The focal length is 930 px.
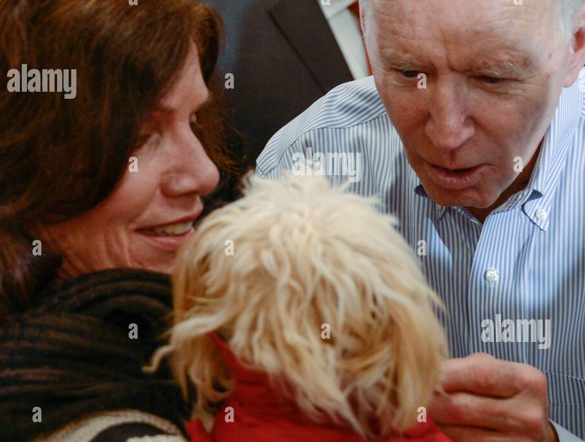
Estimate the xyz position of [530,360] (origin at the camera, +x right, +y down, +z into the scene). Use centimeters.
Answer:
(45, 26, 175)

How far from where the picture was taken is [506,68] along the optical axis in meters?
1.54

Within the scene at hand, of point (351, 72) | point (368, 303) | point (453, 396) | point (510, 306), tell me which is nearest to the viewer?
point (368, 303)

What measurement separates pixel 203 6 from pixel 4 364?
73 cm

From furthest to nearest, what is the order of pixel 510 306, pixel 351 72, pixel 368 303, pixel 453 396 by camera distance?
pixel 351 72, pixel 510 306, pixel 453 396, pixel 368 303

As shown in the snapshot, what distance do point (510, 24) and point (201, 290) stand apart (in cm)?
67

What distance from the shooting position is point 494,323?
1739 millimetres

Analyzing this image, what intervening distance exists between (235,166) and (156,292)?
1.66ft

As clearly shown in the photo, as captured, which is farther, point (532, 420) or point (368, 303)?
point (532, 420)

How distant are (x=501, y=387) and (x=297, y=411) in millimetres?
370

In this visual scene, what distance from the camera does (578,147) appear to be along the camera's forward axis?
180 cm

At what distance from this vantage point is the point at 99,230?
1594 millimetres

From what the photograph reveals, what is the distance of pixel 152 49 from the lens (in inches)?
61.0

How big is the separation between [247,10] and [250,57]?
0.11m

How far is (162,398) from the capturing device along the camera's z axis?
4.84 ft

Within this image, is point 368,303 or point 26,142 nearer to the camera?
point 368,303

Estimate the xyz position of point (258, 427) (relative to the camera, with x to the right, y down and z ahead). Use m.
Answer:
(-0.05, 0.29, 1.32)

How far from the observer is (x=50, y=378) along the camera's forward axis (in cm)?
144

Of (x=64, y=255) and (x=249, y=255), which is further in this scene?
(x=64, y=255)

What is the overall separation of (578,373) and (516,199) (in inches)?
13.7

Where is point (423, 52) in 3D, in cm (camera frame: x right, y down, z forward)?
(22, -28, 154)

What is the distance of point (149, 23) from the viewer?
5.13ft

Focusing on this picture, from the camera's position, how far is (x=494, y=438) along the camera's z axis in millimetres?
1519
